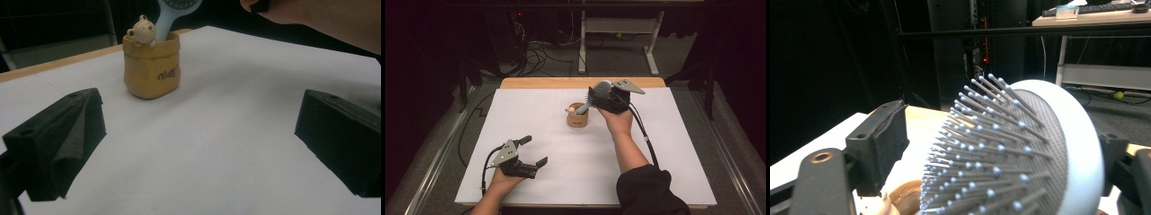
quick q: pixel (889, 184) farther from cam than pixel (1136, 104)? nope
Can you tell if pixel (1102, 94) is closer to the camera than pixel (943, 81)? nope
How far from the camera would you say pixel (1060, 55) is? ~1.36 m
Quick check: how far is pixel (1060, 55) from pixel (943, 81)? ~0.84 m
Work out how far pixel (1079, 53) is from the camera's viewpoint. ~1.42 m
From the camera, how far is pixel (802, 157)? ~0.38 m
